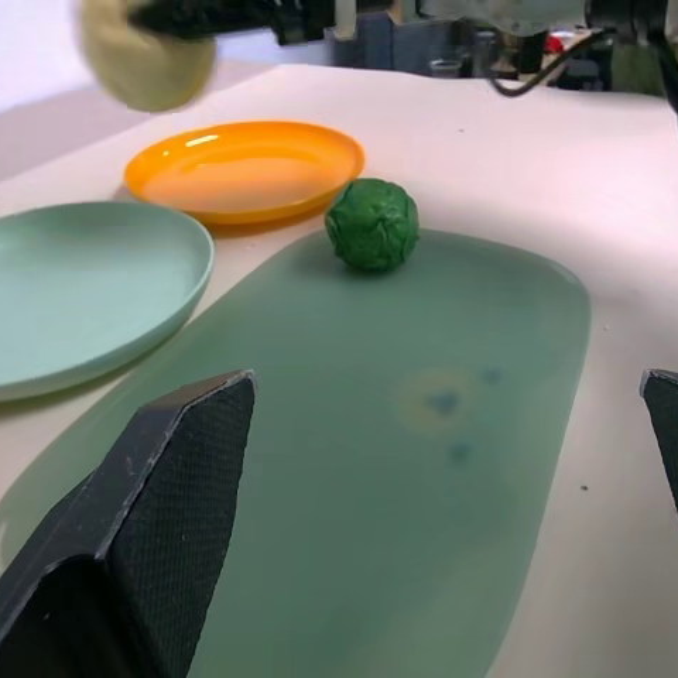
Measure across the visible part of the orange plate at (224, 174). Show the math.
Real size ≈ 18.9 cm
Edge pixels: (126, 184), (364, 161)
Size in the image = sqrt((364 - 126)^2 + (184 - 161)^2) = 239 px
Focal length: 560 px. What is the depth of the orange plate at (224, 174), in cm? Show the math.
Distance from the camera = focal length * real size / size in the image = 560 * 18.9 / 239 = 44.3 cm
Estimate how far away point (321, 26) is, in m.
0.296
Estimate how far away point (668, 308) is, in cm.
32.5
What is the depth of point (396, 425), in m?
0.251
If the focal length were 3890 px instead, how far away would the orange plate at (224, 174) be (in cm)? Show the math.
Distance from the camera = focal length * real size / size in the image = 3890 * 18.9 / 239 = 307.6 cm
